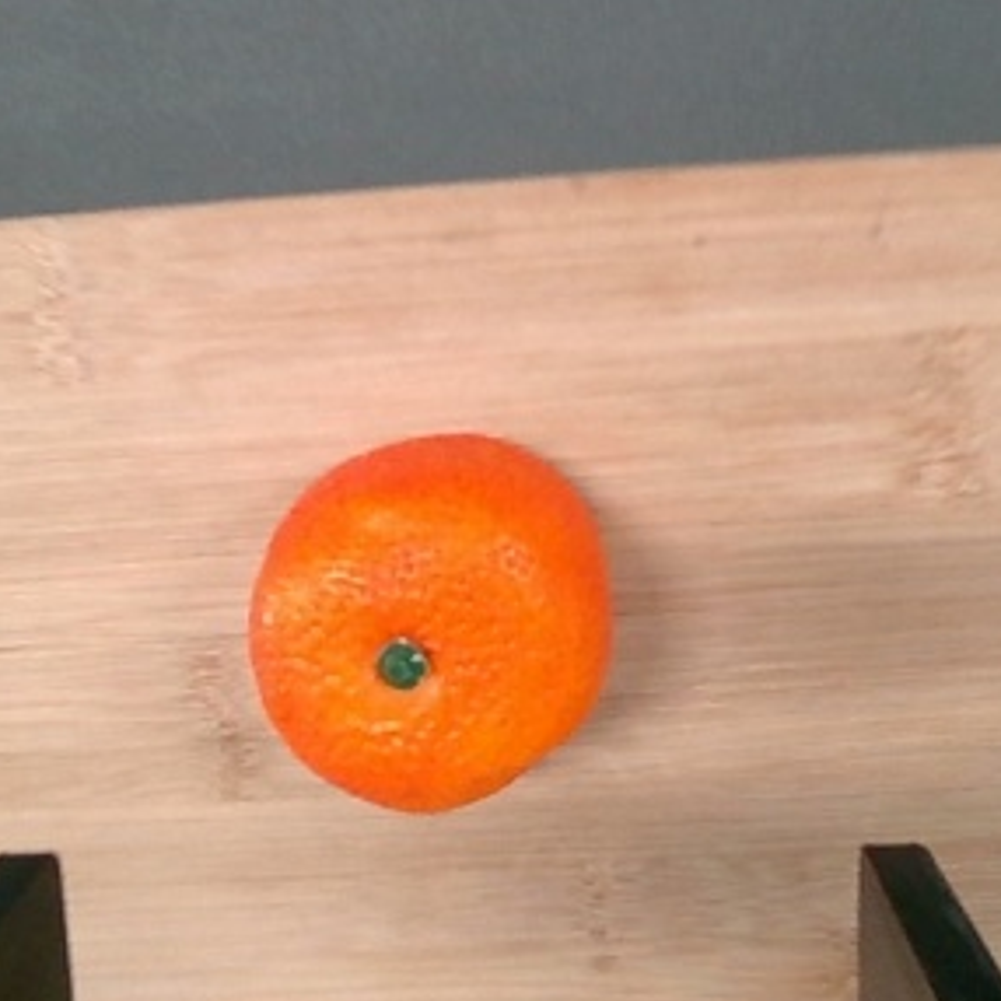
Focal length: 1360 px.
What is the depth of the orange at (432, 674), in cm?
25.0
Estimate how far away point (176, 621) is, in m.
0.296
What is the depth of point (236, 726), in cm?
30.0
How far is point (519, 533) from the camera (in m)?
0.241
